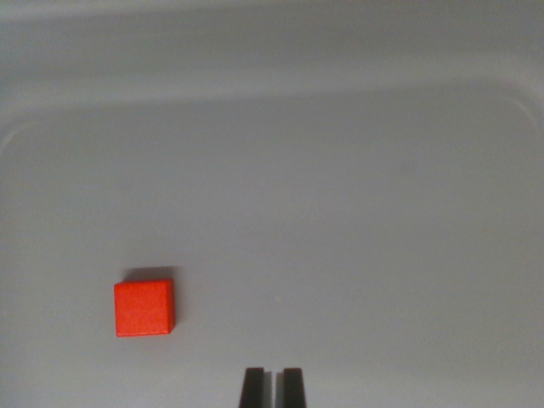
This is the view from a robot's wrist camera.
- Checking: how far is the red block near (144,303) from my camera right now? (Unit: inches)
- Roughly 16.9 in.
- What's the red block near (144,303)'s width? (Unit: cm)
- Roughly 4.7 cm.
